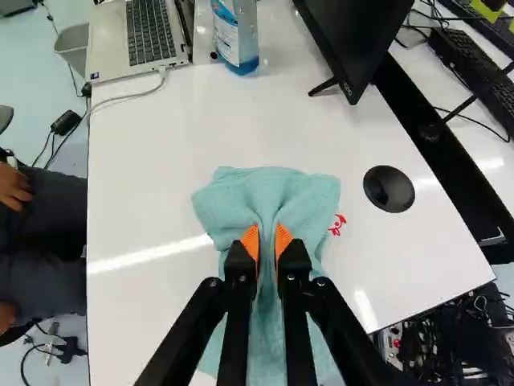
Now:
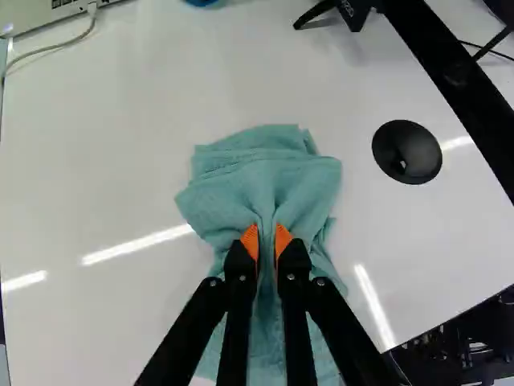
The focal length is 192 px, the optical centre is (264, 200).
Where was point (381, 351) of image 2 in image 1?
[368, 333]
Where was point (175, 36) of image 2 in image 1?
[223, 96]
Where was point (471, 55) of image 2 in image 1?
[442, 117]
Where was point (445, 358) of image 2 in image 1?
[439, 380]
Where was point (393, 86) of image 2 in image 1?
[380, 140]
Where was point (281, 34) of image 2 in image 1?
[298, 99]
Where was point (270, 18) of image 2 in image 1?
[292, 87]
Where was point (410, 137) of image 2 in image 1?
[391, 178]
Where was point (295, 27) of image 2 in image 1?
[310, 95]
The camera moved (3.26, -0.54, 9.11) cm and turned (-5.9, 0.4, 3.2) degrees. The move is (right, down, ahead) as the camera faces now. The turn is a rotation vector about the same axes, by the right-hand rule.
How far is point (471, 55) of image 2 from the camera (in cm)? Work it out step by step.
In image 1: (442, 117)
Lens distortion: too large to triangulate
Depth by eye ≈ 27.8 cm
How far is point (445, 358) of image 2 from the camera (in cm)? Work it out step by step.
In image 1: (439, 380)
Lens distortion: too large to triangulate
Depth by eye ≈ 70.0 cm
